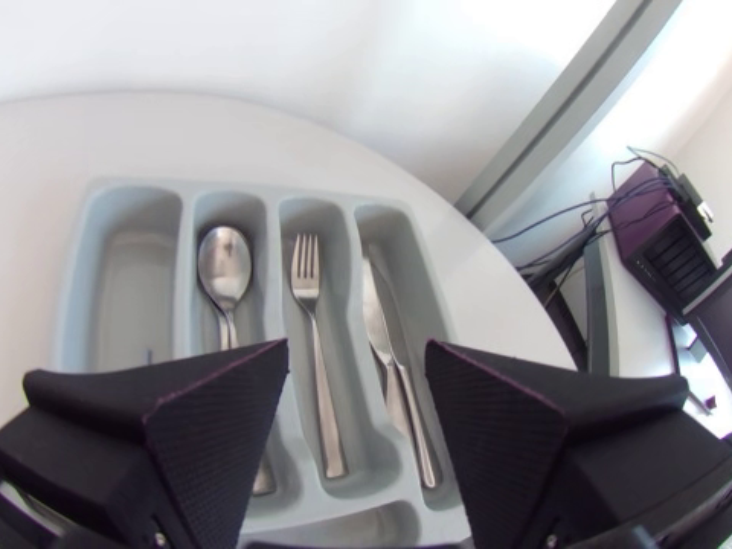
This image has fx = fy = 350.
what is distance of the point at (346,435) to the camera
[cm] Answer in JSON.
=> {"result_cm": 23.5}
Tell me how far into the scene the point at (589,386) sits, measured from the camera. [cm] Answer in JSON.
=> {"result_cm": 5.8}
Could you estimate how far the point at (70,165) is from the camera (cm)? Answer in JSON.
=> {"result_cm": 25.0}
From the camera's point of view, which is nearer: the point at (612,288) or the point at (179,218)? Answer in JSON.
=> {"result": "point at (179,218)"}
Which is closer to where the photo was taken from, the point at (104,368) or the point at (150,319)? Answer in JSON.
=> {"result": "point at (104,368)"}
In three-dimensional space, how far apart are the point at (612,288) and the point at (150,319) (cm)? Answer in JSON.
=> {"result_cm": 73.6}
